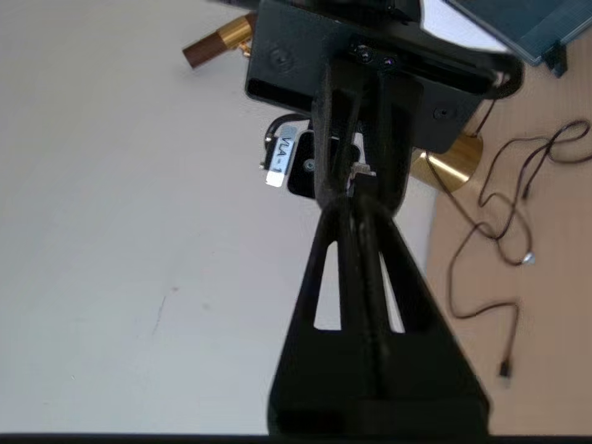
Q1. Let me know the depth of point (337, 364). Roughly is fine.
A1. about 0.07 metres

Q2. Does the camera see point (506, 37) at a greater distance than point (103, 423)?
A2. yes

Q3. Which of these two is further from the camera: point (139, 294), point (511, 340)?
A3. point (139, 294)

Q4. Which has the lower depth value, point (212, 373) or point (360, 111)?
A4. point (360, 111)

Q5. If I drew a straight line from point (511, 340) to point (103, 423), how long would it be? Roughly is fine.
A5. about 0.49 metres

